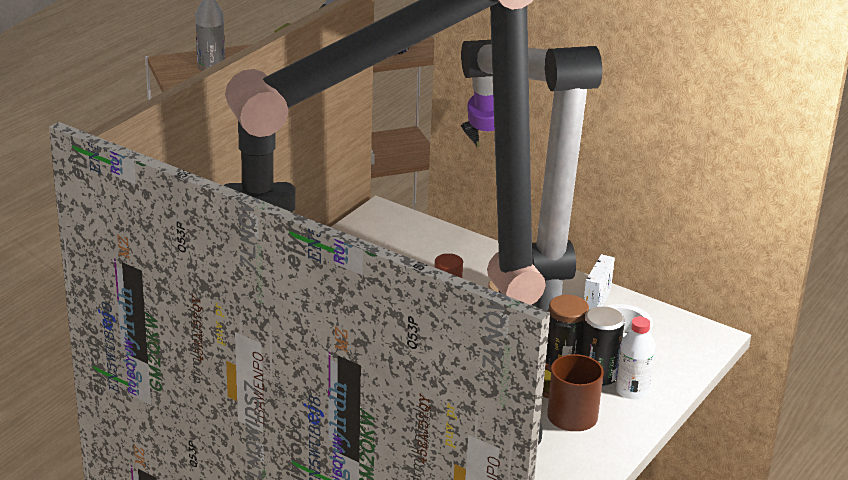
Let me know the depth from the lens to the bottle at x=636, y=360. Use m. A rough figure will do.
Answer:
2.6 m
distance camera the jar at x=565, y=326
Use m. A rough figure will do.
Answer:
2.6 m
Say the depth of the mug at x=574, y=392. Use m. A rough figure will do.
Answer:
2.5 m
